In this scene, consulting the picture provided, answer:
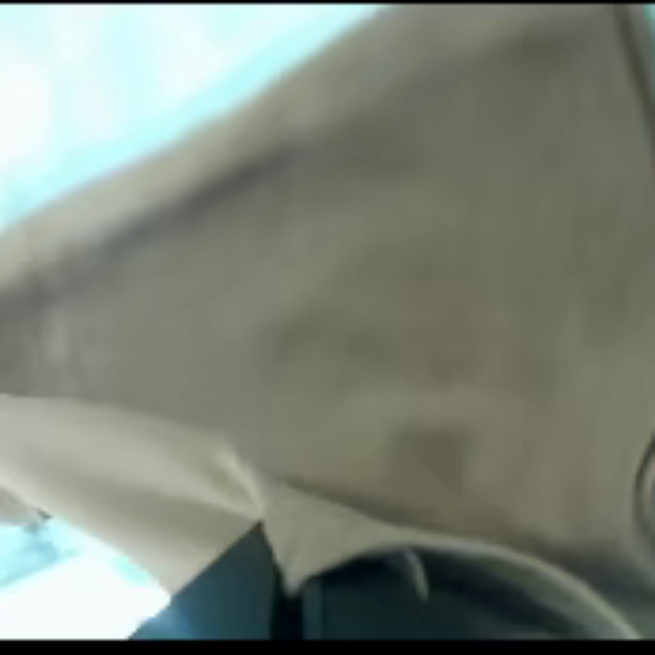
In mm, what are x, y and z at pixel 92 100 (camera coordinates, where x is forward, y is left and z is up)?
(372, 100, 97)

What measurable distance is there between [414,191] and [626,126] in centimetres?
6.2

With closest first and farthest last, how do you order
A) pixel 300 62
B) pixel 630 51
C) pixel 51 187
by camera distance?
pixel 630 51 < pixel 300 62 < pixel 51 187

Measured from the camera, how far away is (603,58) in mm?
194

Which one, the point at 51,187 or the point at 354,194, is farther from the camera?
the point at 51,187

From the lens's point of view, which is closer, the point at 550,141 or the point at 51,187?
the point at 550,141

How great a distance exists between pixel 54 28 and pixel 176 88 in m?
0.099

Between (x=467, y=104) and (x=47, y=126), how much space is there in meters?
0.258

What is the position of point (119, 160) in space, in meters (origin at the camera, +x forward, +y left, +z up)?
(0.364, 0.087, 0.070)

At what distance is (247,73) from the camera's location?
0.940ft

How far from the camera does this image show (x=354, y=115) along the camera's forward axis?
0.251m

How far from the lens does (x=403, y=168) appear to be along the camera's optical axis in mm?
242

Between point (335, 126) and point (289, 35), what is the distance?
1.33 inches

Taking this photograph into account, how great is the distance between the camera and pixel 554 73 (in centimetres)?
20.3

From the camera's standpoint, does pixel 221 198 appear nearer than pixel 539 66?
No

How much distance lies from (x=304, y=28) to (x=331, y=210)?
5.3 cm

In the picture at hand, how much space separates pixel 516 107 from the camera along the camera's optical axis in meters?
0.212

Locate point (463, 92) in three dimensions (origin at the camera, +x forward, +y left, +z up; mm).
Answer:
(221, -34, 58)

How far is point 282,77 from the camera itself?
10.71 inches

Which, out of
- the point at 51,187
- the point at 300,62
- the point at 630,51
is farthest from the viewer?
the point at 51,187

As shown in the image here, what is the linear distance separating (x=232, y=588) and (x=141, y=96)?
0.244 metres

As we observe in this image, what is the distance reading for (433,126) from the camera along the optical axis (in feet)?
0.758

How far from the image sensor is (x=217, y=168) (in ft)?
0.997
